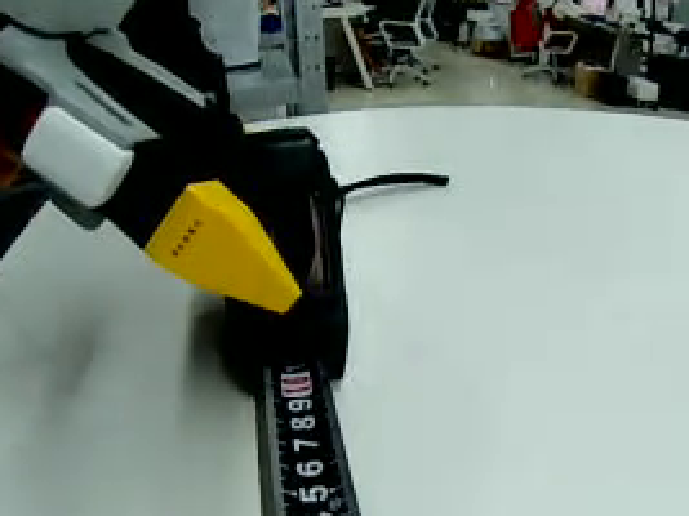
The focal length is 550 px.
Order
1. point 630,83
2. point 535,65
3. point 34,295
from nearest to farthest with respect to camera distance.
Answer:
point 34,295, point 630,83, point 535,65

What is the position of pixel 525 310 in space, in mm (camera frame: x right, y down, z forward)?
(84, 23, 246)

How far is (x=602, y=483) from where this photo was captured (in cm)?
15.5

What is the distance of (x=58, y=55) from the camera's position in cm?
15.8

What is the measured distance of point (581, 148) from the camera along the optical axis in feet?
1.573

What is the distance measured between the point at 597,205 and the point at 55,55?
33.9 centimetres

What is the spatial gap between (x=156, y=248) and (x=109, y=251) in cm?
19.5

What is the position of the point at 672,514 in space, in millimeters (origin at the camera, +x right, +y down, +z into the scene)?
(108, 78, 140)

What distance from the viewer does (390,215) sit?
1.128 feet

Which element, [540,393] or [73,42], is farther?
[540,393]

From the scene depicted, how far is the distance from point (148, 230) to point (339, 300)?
0.072m

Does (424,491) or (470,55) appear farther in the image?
(470,55)

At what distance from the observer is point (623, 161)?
453 mm

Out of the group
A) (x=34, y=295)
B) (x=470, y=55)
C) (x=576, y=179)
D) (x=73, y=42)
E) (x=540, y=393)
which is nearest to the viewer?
(x=73, y=42)

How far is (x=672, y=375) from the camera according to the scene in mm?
200

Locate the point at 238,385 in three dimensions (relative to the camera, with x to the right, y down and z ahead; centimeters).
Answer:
(-4.2, 5.0, 20.9)

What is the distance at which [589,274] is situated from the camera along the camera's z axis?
274mm

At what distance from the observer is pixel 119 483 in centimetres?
16.7

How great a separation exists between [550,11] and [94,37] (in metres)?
5.163

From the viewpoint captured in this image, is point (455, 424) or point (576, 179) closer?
point (455, 424)

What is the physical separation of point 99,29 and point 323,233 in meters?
0.125

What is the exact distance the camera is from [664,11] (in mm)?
4367

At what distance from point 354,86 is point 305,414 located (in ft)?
14.058
